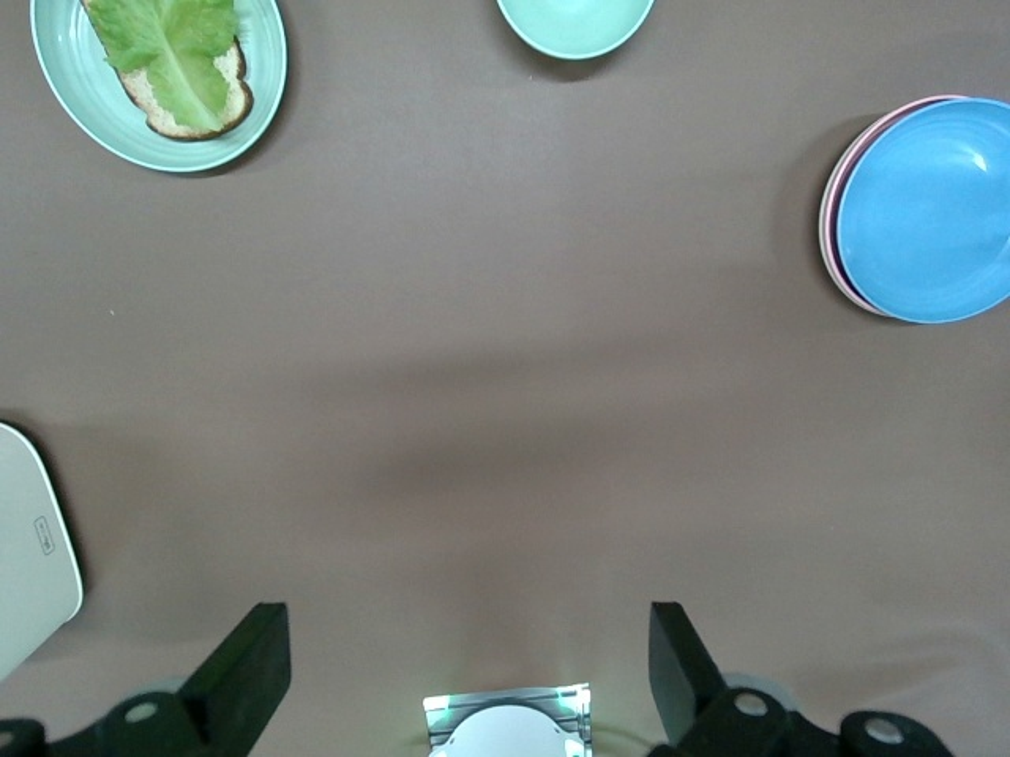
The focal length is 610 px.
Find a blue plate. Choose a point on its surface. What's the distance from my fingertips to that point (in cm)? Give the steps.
Where the fingertips would meet: at (471, 616), depth ≈ 16.4 cm
Blue plate: at (923, 212), depth ≈ 57.9 cm
Ahead = object depth - fingertip depth = 57.9 - 16.4 = 41.5 cm
Right of the fingertips ≈ 40.6 cm
Down from the fingertips ≈ -22.8 cm
Total distance = √(ahead² + right² + down²) = √(41.5² + 40.6² + (-22.8)²) = 62.4 cm
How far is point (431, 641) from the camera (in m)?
0.691
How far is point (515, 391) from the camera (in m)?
0.616
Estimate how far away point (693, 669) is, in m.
0.117
